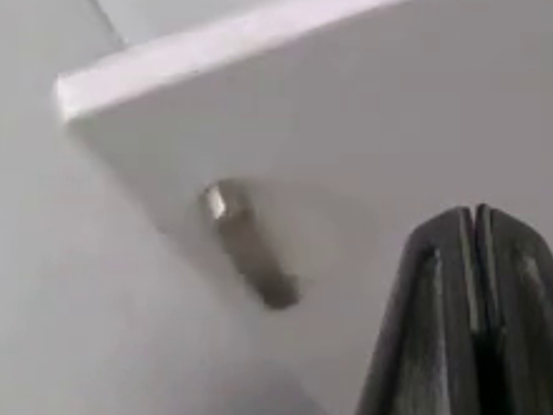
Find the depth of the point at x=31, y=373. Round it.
42 in
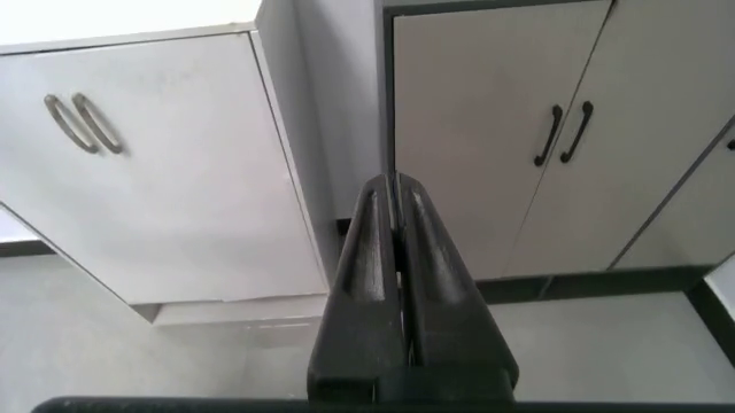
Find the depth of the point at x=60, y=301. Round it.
44 in
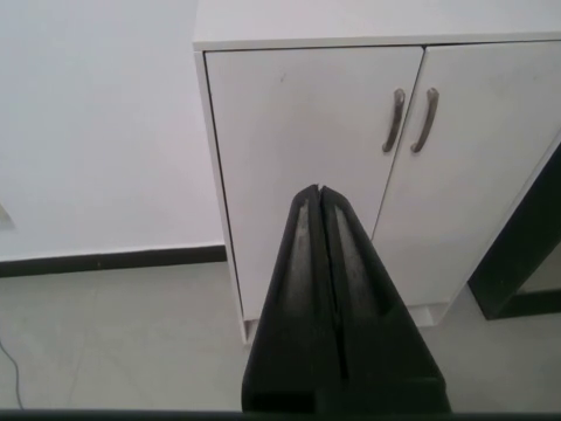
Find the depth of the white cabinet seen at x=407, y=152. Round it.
21 in
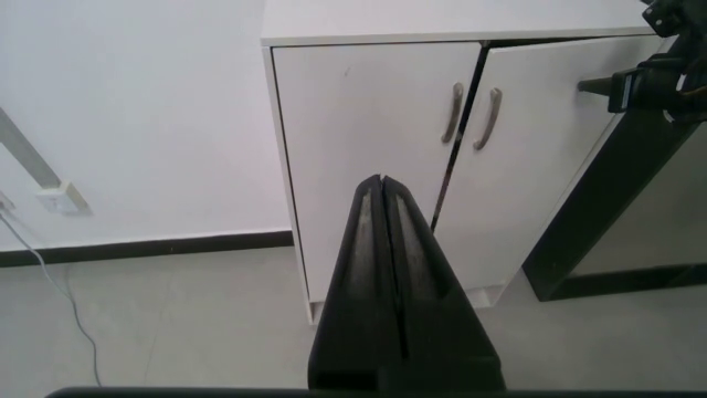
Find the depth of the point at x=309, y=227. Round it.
25 in
